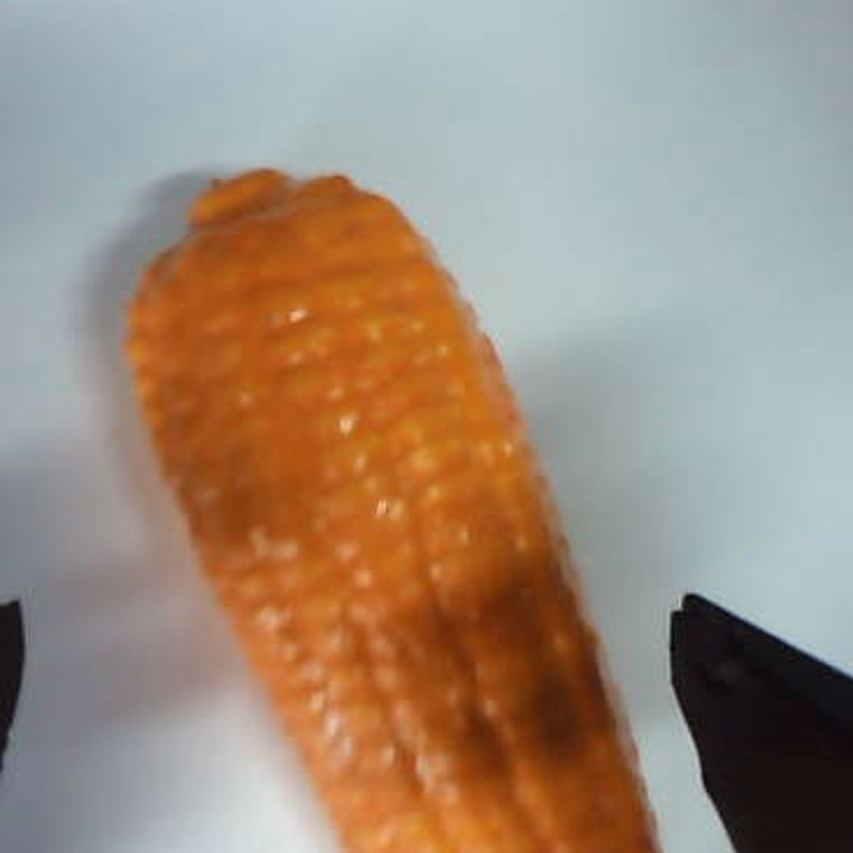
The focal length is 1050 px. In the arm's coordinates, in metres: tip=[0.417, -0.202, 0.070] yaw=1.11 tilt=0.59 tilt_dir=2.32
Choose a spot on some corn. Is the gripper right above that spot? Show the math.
Corn: at (384, 607)
Spot straight below the gripper: (352, 635)
Error right in the image ≈ 0.003 m
Error up in the image ≈ 0.004 m
Image right, in the arm's axes = (cos(yaw), sin(yaw)) = (cos(1.11), sin(1.11)) = (0.445, 0.896)
Image up, in the arm's axes = (-sin(yaw), cos(yaw)) = (-0.896, 0.445)
Move = error right × image right + error up × image up = 0.003 × (0.445, 0.896) + 0.004 × (-0.896, 0.445) = (-0.002, 0.004) m
New position = tip + move = (0.417, -0.202) + (-0.002, 0.004) = (0.415, -0.198) m
Length of the move = √((-0.002)² + 0.004²) = 0.004 m
Lined up (within 0.02 m)? 0.004 < 0.02, so yes
